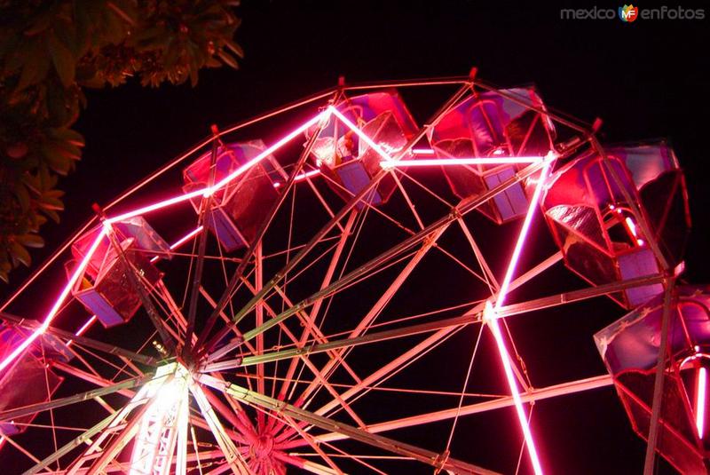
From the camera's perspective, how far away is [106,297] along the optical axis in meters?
9.44

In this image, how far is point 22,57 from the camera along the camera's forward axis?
3.20 meters

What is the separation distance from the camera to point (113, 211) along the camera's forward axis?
9180 millimetres

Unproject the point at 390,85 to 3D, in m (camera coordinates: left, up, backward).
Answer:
(-0.41, 1.76, -7.93)

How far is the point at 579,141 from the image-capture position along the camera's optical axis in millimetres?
7422

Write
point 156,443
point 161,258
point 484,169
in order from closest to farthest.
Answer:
point 156,443 < point 484,169 < point 161,258

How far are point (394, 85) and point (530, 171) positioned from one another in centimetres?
184

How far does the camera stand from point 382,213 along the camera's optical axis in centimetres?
861

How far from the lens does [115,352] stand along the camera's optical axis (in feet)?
24.0

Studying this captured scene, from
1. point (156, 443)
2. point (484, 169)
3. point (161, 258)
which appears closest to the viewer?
point (156, 443)

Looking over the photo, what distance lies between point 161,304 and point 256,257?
1.47m

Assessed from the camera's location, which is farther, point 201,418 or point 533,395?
point 201,418

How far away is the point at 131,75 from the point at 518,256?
384cm

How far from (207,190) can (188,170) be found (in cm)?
193

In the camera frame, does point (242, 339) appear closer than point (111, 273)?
Yes

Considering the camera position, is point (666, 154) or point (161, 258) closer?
point (666, 154)

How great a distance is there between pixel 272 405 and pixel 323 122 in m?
3.71

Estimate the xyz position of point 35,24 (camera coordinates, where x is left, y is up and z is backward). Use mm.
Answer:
(1491, 993, -3180)

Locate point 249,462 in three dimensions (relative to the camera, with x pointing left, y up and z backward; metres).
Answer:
(1.24, -2.66, -8.07)

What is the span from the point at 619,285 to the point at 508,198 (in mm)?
2797

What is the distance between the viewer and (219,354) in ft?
23.0

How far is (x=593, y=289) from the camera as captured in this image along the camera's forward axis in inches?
236

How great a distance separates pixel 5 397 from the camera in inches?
371
